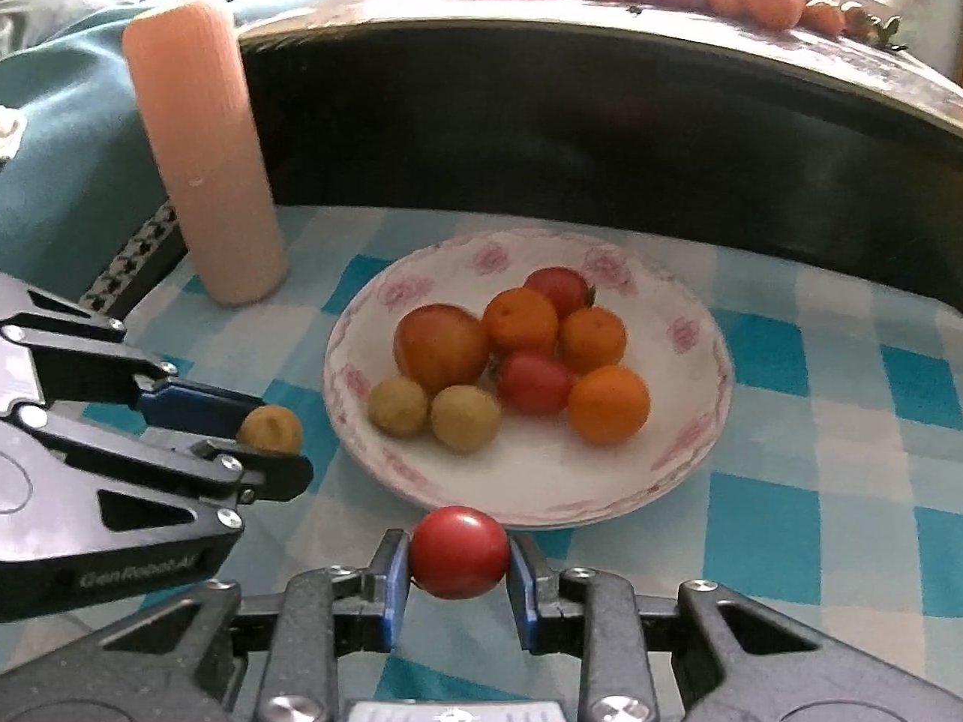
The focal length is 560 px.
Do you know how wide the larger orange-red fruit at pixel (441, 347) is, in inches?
Probably around 1.6 in.

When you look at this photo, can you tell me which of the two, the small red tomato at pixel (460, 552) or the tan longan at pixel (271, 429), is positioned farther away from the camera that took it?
The tan longan, I'd say.

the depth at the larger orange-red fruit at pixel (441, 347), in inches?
Depth: 8.9 in.

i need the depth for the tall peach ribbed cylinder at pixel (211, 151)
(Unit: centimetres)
Its depth is about 23.7 cm.

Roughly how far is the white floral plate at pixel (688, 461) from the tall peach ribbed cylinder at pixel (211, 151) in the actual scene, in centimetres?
~25.8 cm

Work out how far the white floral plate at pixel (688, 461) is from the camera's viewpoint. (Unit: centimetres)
It's about 19.2 cm away.

